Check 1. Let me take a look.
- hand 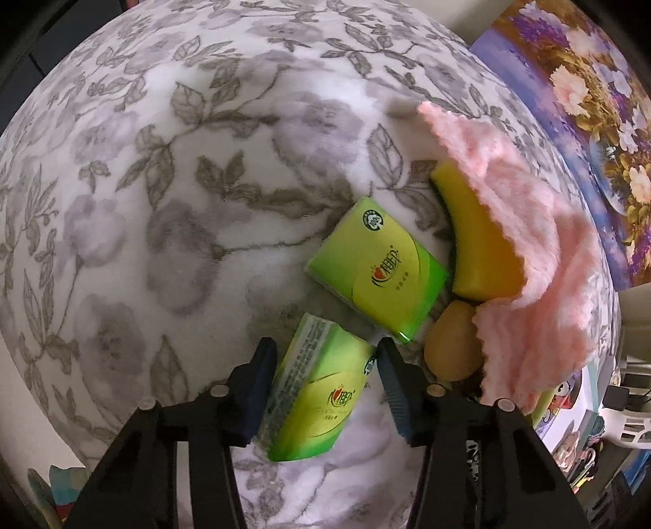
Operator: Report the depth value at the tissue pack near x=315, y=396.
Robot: Roughly 3.5in from the viewpoint.
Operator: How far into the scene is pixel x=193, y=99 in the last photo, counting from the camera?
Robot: Estimated at 4.9in.
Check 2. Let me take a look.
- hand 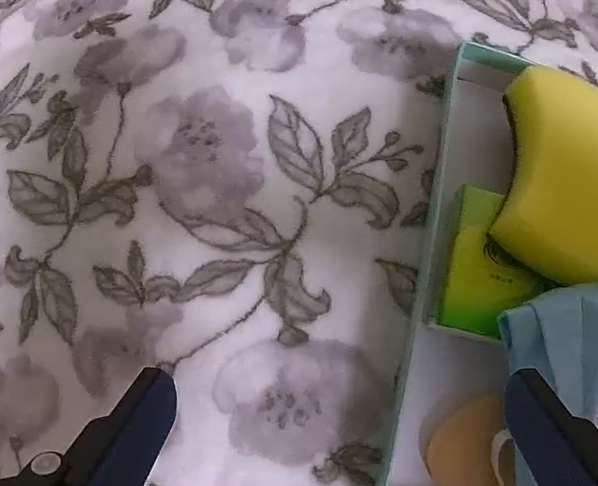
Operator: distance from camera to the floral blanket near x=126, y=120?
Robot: Depth: 8.5in.
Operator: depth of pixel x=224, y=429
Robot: Around 7.1in.
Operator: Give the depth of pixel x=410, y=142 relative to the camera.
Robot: Approximately 8.4in.
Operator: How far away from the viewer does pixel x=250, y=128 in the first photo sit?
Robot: Its depth is about 5.2in.
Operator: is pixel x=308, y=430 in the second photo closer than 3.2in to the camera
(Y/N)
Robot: N
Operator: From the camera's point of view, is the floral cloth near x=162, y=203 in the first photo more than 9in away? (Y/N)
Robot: N
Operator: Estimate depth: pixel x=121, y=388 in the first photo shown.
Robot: About 4.1in from the camera.
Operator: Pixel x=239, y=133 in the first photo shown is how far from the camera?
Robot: Estimated at 5.1in.
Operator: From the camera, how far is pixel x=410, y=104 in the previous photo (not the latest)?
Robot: About 5.9in from the camera.
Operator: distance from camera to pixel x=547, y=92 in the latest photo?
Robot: 6.4in or so.
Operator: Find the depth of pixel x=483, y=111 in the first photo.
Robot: Around 7.3in.
